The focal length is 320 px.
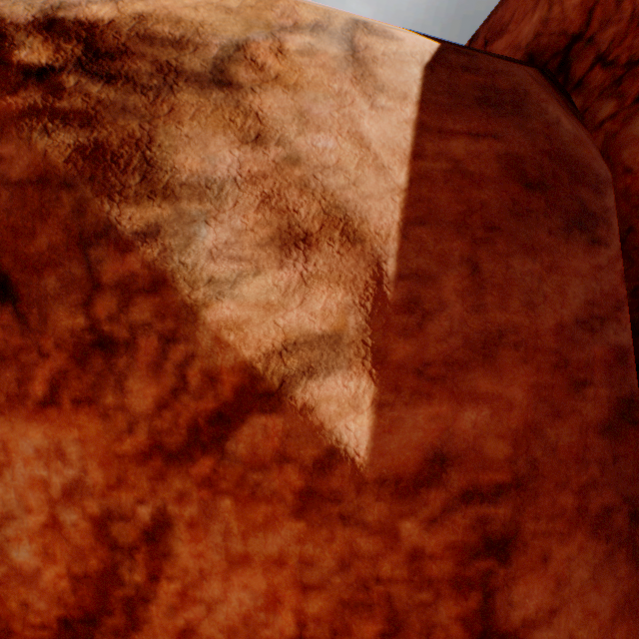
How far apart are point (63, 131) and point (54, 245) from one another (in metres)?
0.63

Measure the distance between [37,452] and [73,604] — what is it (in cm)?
95

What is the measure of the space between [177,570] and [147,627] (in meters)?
0.42

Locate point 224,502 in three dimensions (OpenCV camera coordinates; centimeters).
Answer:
(-54, 103, 179)

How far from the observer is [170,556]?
1.84 meters

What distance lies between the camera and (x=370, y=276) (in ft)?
6.36

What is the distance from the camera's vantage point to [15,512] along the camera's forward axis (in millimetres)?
1909

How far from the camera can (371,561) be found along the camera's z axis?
1.74 metres

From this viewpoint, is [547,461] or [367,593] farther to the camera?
[547,461]

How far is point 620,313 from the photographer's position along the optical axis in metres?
2.24

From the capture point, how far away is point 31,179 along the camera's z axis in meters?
1.76

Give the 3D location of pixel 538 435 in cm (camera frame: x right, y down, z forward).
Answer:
(134, 71, 195)

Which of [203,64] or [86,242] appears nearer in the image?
[86,242]

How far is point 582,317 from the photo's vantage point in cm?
215

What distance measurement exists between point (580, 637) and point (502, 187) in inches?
110

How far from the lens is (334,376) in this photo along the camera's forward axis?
70.3 inches

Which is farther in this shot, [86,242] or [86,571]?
[86,571]

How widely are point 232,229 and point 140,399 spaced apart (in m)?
1.10

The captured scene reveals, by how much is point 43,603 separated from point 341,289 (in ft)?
8.60

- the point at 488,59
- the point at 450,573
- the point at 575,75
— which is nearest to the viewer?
the point at 450,573

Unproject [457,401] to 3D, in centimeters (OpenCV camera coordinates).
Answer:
(82, 49, 189)

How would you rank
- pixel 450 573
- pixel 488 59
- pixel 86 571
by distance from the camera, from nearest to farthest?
pixel 450 573 → pixel 86 571 → pixel 488 59

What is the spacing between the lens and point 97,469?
1.84m
